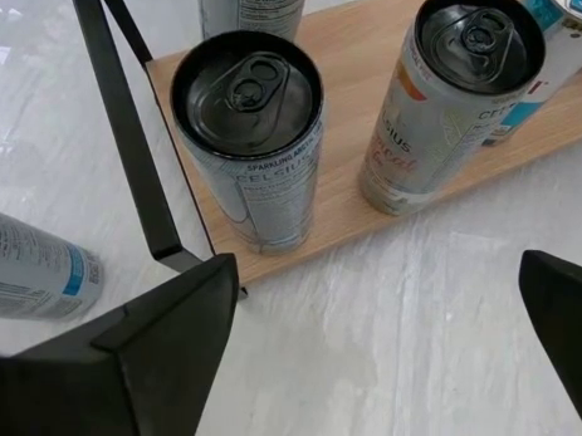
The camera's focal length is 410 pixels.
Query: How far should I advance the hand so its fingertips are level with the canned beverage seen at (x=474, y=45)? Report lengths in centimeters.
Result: 8.5 centimeters.
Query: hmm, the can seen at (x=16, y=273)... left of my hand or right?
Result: Left.
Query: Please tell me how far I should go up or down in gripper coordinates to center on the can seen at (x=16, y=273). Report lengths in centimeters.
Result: 5.1 centimeters down.
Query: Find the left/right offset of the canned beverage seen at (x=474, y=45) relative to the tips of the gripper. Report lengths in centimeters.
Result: 4.4 centimeters right.
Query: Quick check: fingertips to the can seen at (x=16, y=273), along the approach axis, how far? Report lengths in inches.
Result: 3.7 inches.
